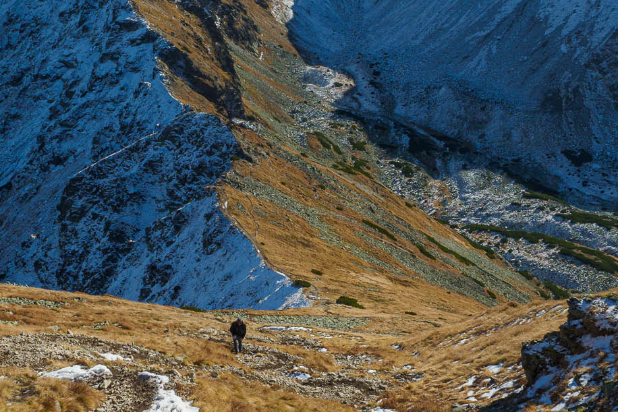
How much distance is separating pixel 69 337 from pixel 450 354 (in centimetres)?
1965

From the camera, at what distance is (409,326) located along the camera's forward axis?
2046 inches

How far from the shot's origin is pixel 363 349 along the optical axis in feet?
131

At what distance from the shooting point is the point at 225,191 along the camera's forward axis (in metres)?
77.6

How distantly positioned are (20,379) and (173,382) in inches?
191

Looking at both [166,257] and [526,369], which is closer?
[526,369]

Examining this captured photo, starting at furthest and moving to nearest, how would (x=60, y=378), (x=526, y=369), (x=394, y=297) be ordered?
(x=394, y=297) → (x=526, y=369) → (x=60, y=378)

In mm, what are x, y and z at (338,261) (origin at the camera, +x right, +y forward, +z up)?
(3192, 75226, -6555)

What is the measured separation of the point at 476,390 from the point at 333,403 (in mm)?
6438

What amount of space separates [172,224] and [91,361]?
55.3 m

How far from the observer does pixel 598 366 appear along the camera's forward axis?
22831 millimetres

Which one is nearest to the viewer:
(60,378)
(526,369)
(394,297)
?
(60,378)

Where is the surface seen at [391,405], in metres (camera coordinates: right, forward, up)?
(3.25, 26.55, -8.09)

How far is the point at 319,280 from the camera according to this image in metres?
64.2

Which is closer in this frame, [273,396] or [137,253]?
[273,396]

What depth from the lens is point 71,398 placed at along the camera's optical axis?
1774 centimetres

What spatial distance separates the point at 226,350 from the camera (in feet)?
104

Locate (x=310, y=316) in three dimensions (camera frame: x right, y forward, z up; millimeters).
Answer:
(-93, 51308, -8816)

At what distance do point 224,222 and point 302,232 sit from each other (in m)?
11.5

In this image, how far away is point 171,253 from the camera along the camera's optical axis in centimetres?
7353

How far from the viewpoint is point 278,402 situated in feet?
72.6

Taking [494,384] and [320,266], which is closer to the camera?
[494,384]

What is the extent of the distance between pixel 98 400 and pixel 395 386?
1615 centimetres
